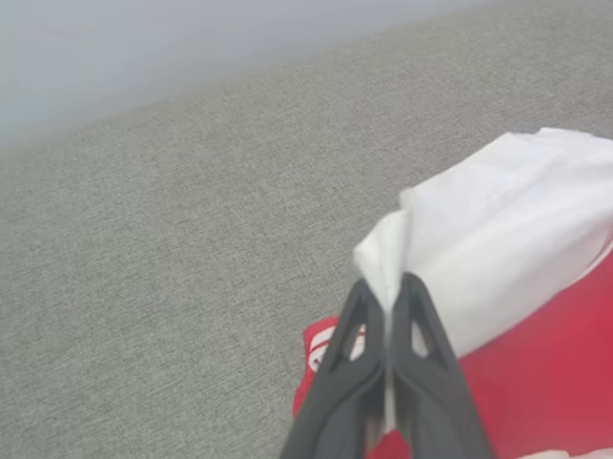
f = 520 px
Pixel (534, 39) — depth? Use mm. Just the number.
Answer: 414
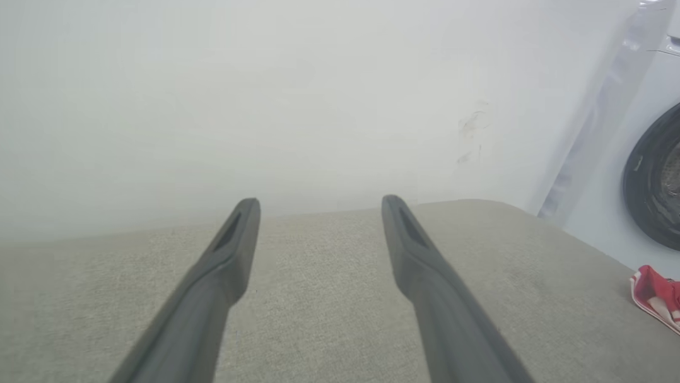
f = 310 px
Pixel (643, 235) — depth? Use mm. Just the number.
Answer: 1007
